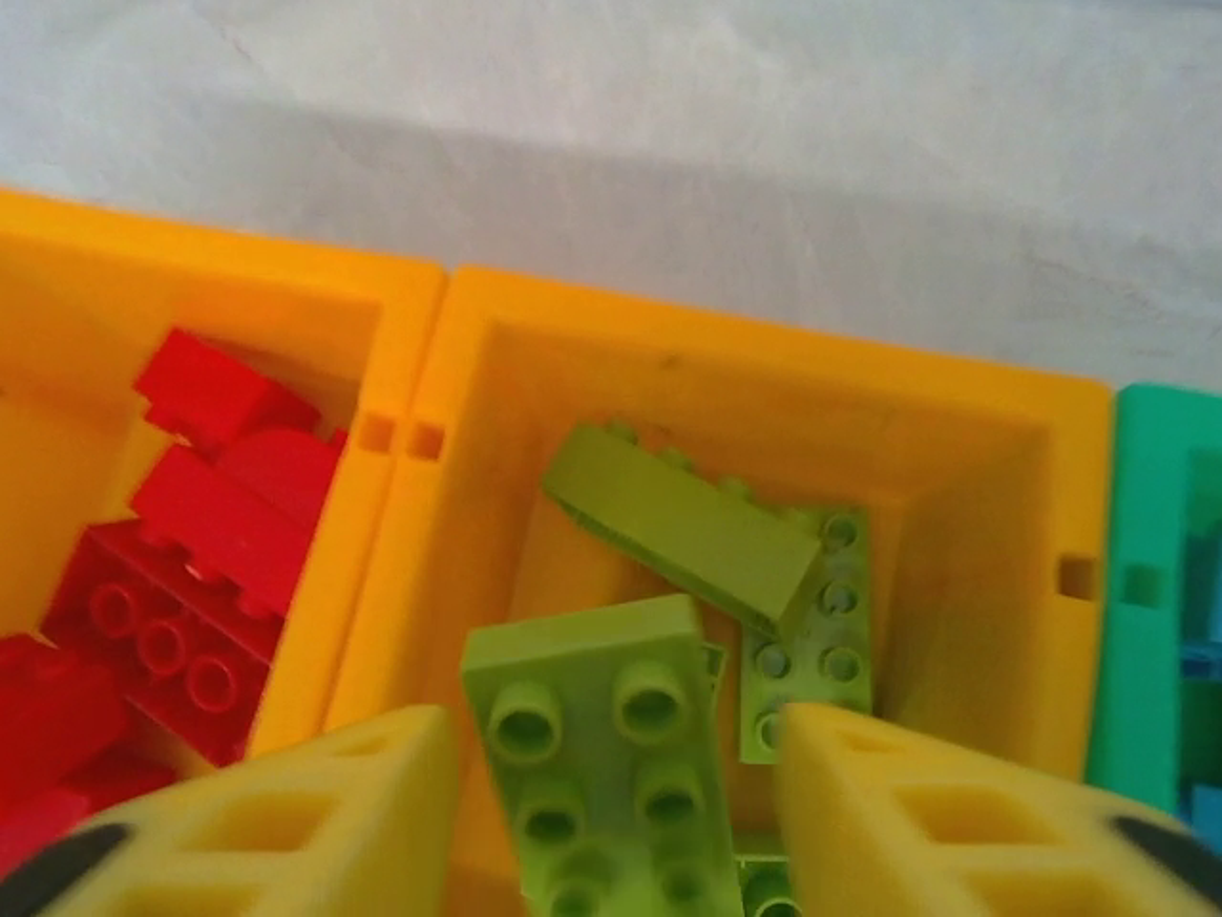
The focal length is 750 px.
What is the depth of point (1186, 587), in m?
0.138
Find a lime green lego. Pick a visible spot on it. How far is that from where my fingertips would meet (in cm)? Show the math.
Where the fingertips would meet: pixel (614, 744), depth ≈ 9.3 cm
Lime green lego: pixel (587, 702), depth ≈ 9.5 cm
Forward = object depth - fingertip depth = 9.5 - 9.3 = 0.2 cm
Right of the fingertips ≈ -0.3 cm
Down from the fingertips ≈ -0.5 cm
Straight-line distance = √(forward² + right² + down²) = √(0.2² + (-0.3)² + (-0.5)²) = 0.6 cm
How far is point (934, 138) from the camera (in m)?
0.225
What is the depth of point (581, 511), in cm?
17.2
